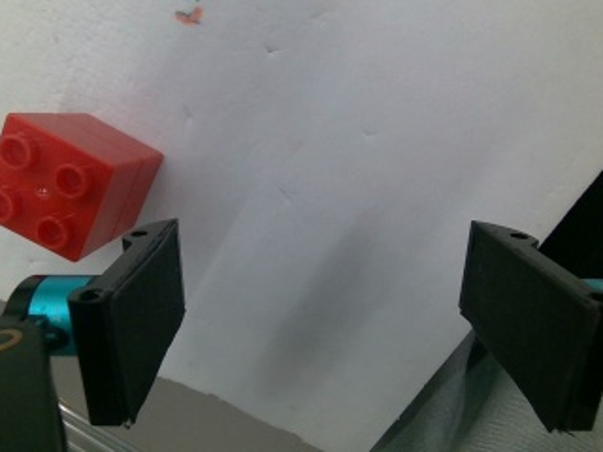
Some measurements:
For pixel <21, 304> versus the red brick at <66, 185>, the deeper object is the red brick at <66, 185>.
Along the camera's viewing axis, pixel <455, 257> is 144 millimetres out.
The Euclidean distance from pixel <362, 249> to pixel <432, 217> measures 26 millimetres.
